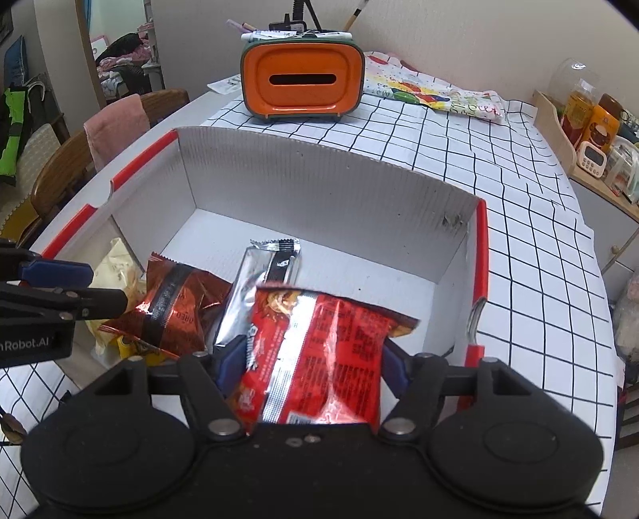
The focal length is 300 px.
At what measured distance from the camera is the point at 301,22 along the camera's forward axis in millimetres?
385

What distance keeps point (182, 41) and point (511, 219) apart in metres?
1.122

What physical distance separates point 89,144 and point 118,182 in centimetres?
47.0

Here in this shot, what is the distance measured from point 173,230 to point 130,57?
136.96 inches

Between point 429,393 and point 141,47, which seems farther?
point 141,47

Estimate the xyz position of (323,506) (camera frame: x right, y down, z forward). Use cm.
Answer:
(0.1, 3.8, 3.7)

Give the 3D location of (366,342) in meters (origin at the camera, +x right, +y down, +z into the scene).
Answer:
(0.022, 0.031, 0.124)

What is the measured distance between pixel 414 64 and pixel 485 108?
0.309 meters

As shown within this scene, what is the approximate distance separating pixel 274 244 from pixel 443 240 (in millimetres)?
149

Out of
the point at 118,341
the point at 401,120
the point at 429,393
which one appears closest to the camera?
the point at 429,393

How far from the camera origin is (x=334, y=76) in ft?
1.279

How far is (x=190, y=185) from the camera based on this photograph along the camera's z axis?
0.297 m

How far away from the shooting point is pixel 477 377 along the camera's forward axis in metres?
0.075

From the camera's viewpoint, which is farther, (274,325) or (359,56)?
(359,56)

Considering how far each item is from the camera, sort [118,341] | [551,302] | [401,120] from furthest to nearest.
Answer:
[401,120] > [551,302] > [118,341]

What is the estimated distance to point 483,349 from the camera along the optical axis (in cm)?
12.1

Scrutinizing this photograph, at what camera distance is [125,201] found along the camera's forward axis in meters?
0.214

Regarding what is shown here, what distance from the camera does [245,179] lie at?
26.6cm

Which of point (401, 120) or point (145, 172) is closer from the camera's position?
point (145, 172)

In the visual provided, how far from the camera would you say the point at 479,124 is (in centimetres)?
49.3

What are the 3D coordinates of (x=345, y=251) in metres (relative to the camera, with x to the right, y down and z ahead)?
(0.030, -0.019, 0.287)

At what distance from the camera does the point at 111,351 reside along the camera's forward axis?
0.686 feet

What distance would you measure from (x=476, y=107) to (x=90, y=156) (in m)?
0.831
